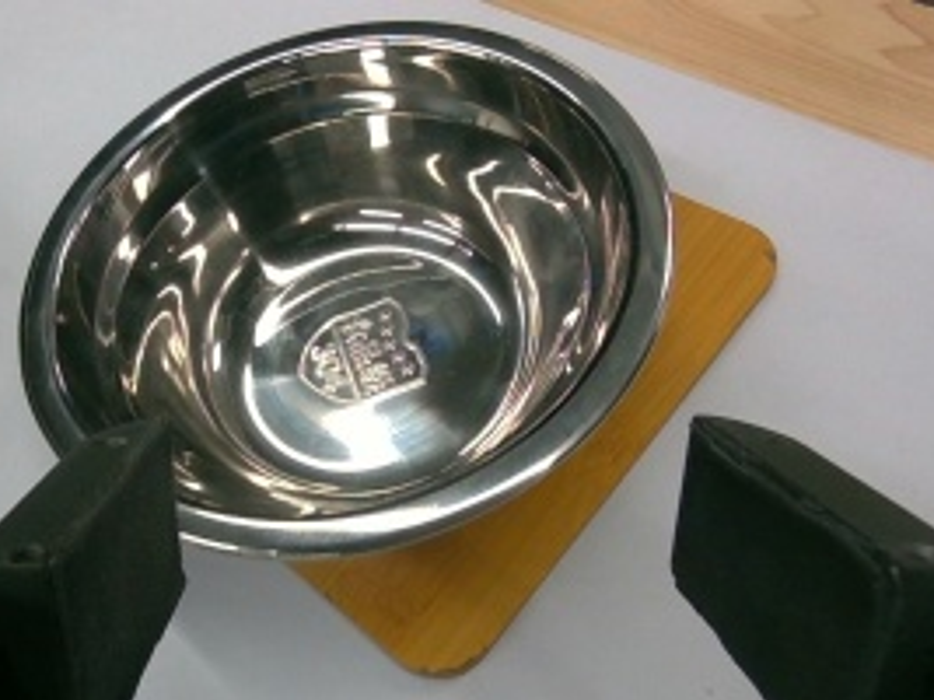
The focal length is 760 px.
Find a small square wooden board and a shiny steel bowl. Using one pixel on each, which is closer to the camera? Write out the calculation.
Small square wooden board: pixel (501, 586), depth ≈ 16.5 cm
Shiny steel bowl: pixel (351, 278), depth ≈ 20.4 cm
Depths: 16.5 < 20.4
Closer: small square wooden board
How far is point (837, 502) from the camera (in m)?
0.074
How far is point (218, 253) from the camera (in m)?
0.201
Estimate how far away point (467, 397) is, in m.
0.185
